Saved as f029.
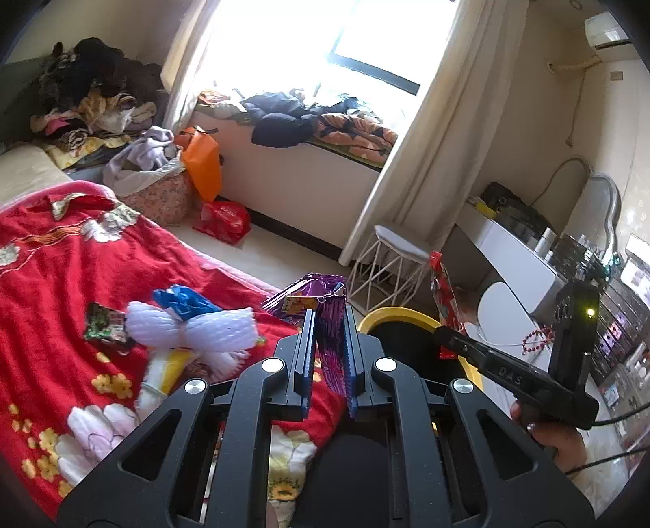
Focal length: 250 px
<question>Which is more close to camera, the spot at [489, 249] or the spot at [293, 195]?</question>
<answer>the spot at [489, 249]</answer>
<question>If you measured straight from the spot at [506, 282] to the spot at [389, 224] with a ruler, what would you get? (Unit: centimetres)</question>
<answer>about 70.6 cm</answer>
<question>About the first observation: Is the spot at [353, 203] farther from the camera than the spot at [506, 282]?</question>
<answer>yep</answer>
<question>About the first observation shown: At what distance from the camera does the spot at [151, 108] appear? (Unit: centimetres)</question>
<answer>about 115.2 cm</answer>
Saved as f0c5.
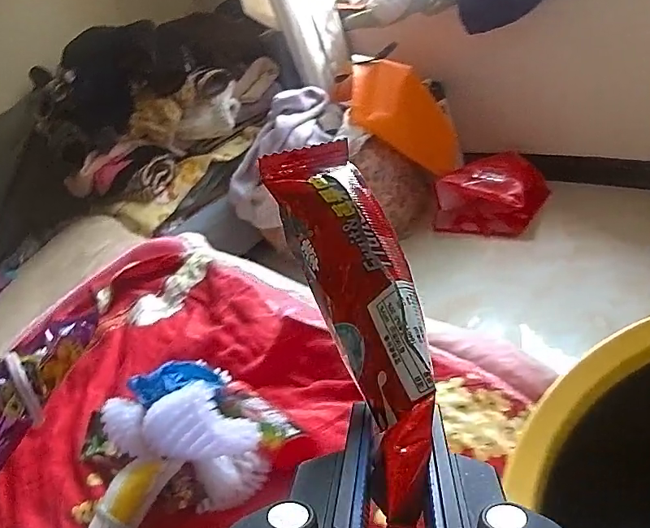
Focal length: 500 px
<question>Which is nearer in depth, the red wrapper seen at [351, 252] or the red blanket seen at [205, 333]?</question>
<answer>the red wrapper</answer>
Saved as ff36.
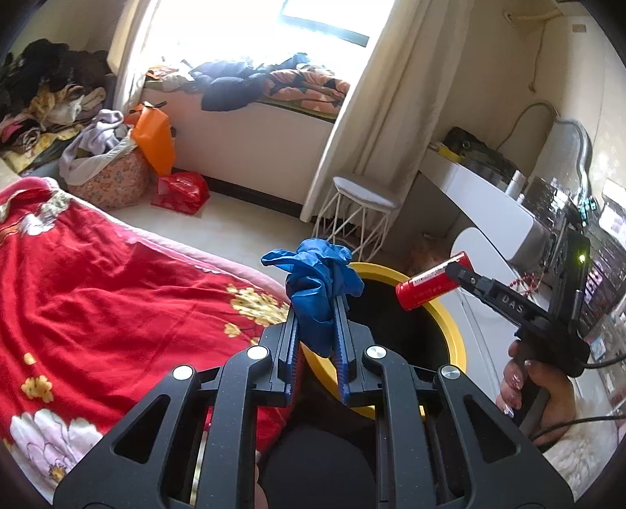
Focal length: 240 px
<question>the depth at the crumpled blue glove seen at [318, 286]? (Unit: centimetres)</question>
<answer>about 10.8 cm</answer>
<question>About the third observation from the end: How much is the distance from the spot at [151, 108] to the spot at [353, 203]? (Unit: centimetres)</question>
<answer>about 153.4 cm</answer>
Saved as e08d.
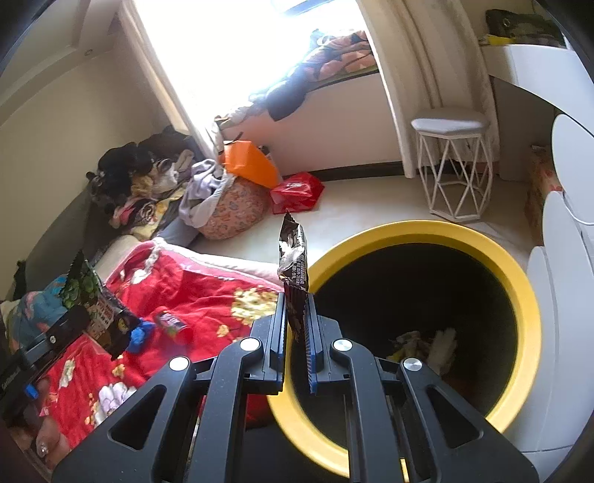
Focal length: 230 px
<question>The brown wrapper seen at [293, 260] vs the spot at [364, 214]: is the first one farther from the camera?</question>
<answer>nope</answer>
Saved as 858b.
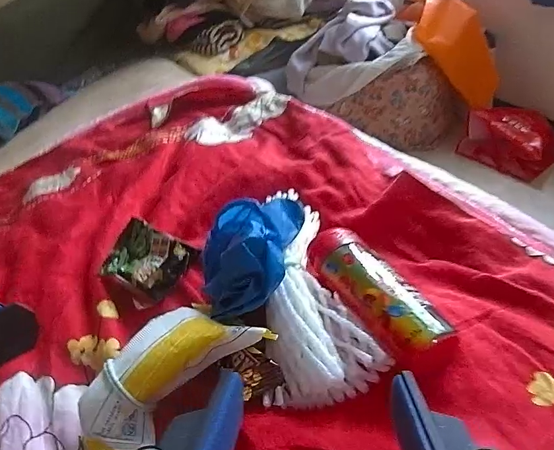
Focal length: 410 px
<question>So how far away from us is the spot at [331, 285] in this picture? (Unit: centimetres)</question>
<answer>about 20.3 cm</answer>
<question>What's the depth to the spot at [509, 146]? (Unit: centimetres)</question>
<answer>about 115.9 cm</answer>
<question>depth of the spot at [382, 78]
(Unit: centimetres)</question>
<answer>about 123.6 cm</answer>
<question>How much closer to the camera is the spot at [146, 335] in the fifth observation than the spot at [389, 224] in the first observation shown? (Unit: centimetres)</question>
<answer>109.8 cm</answer>
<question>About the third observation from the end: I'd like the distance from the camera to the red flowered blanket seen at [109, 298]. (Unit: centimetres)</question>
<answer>about 20.3 cm</answer>
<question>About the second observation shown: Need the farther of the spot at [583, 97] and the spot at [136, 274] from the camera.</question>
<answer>the spot at [583, 97]</answer>
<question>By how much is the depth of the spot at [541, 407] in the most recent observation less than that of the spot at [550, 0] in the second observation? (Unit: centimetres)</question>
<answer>99.9 cm</answer>
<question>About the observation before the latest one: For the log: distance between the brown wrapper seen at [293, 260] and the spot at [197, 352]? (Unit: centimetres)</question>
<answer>about 22.8 cm</answer>
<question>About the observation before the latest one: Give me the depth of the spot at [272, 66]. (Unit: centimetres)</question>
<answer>about 124.2 cm</answer>
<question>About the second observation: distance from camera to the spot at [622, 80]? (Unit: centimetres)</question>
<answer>about 112.9 cm</answer>
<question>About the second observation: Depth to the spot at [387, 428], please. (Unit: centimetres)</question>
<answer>about 10.2 cm</answer>
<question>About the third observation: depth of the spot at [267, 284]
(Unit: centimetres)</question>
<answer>about 35.3 cm</answer>
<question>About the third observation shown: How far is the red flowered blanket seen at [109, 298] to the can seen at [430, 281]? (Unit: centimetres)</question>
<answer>about 37.0 cm</answer>
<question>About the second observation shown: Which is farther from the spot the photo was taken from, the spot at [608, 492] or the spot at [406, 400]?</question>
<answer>the spot at [608, 492]</answer>
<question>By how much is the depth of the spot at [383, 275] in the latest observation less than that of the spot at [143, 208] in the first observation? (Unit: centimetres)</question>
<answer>89.4 cm</answer>
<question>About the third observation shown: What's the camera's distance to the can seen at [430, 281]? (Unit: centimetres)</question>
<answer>about 24.6 cm</answer>
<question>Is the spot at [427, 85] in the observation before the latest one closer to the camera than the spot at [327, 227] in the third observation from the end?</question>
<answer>yep</answer>
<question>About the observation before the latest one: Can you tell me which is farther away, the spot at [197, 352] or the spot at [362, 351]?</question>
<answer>the spot at [197, 352]</answer>
